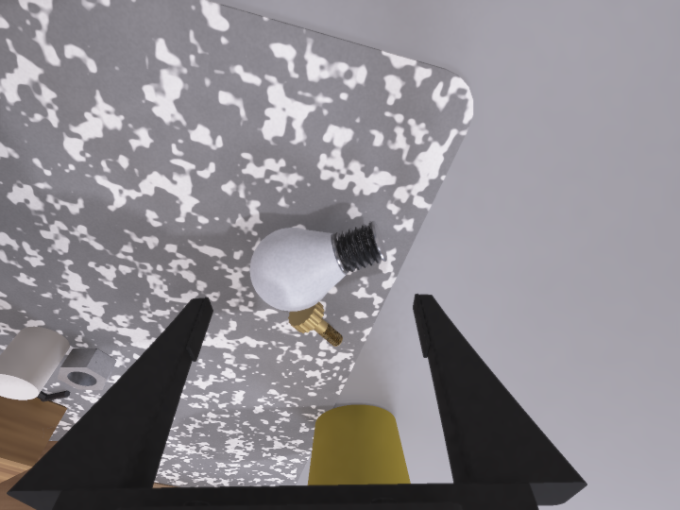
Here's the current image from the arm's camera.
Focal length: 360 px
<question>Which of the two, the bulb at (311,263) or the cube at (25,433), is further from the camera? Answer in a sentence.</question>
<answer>Given the bulb at (311,263) and the cube at (25,433), the farther one from the lens is the cube.</answer>
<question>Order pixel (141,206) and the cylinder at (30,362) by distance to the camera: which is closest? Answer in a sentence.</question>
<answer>Between the cylinder at (30,362) and pixel (141,206), the nearer to the camera turns out to be pixel (141,206).</answer>
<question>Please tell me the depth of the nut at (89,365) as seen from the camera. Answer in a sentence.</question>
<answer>By my estimate, the nut at (89,365) is 16.0 cm from the camera.</answer>
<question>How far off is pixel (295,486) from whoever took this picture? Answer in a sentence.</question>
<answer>From the viewpoint of this photo, pixel (295,486) is 7.2 cm away.</answer>
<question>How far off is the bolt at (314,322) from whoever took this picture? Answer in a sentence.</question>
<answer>The distance from the camera to the bolt at (314,322) is 13.7 cm.</answer>
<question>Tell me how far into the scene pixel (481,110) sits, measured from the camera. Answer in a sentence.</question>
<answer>From where the picture was taken, pixel (481,110) is about 10.1 cm away.</answer>
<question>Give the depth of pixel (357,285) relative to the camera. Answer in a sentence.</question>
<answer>In this image, the depth of pixel (357,285) is roughly 14.3 cm.</answer>
